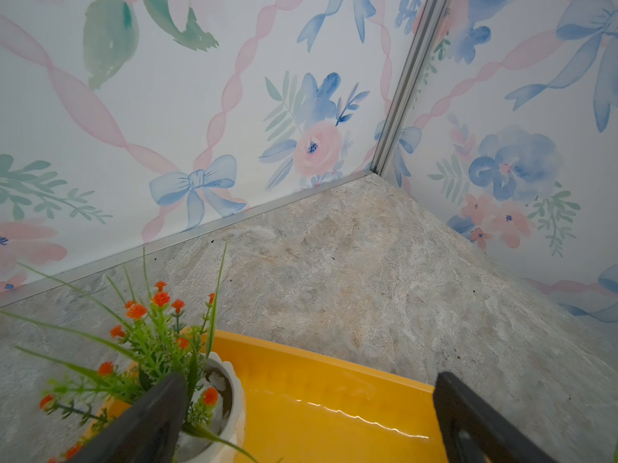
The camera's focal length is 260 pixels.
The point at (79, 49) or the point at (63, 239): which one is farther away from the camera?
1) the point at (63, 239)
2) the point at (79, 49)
1
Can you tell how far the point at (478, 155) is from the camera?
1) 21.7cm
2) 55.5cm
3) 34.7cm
2
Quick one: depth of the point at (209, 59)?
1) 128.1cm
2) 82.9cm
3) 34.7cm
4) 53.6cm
3
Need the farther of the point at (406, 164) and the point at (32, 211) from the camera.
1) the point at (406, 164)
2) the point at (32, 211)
1
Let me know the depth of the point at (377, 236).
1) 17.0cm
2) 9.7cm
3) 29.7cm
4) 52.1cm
4
